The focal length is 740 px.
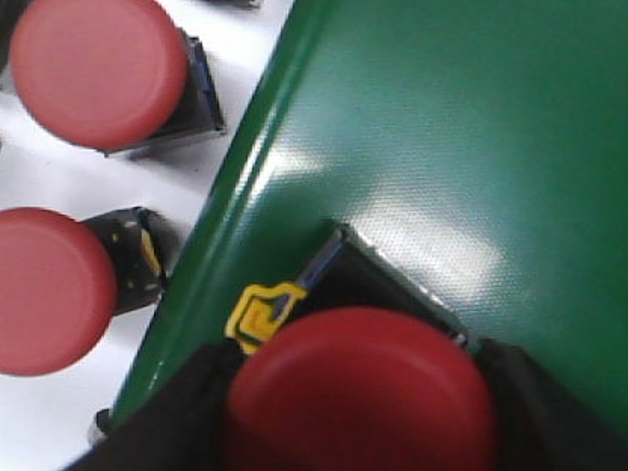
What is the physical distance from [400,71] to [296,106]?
2.6 centimetres

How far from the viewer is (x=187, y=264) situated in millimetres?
177

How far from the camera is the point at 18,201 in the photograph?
0.24 m

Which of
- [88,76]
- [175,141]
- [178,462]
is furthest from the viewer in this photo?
[175,141]

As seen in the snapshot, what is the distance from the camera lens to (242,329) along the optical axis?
16.0cm

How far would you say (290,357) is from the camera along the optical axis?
0.10 metres

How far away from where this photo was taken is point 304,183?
0.568 ft

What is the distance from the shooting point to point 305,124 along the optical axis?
0.17 m

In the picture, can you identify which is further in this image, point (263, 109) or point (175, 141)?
point (175, 141)

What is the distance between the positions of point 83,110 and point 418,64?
0.08 m

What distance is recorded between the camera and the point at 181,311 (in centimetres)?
17.4

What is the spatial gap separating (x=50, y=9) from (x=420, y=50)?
0.272 feet

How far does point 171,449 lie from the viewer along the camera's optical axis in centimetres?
8.6

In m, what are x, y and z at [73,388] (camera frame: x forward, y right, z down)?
(0.246, -0.077, 0.049)

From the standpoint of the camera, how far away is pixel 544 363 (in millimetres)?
176

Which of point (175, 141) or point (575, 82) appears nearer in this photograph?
point (575, 82)

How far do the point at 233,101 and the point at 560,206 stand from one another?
0.11 m

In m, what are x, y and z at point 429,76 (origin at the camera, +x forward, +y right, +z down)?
(0.173, 0.027, -0.038)

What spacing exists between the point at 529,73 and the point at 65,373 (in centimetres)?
17.1

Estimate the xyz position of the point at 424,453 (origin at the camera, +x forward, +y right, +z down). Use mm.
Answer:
(103, 16, 30)

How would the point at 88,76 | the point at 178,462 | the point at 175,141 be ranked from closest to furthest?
the point at 178,462
the point at 88,76
the point at 175,141

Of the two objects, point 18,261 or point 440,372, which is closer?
point 440,372
